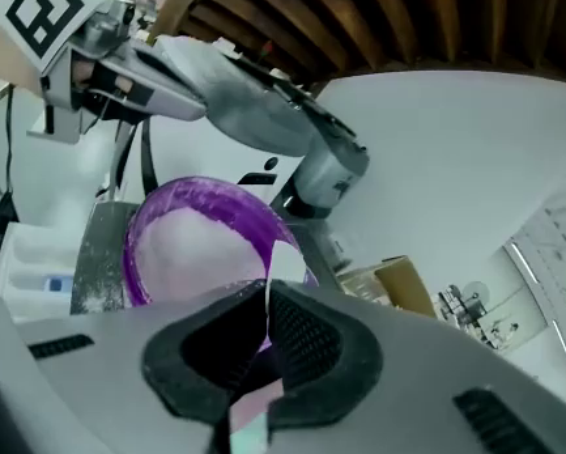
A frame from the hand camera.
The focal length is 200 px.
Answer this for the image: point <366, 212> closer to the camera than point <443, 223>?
no
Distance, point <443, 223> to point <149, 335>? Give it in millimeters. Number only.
1451
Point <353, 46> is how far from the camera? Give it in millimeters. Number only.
986
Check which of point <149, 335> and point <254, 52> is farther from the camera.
point <254, 52>
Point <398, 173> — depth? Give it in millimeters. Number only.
1200
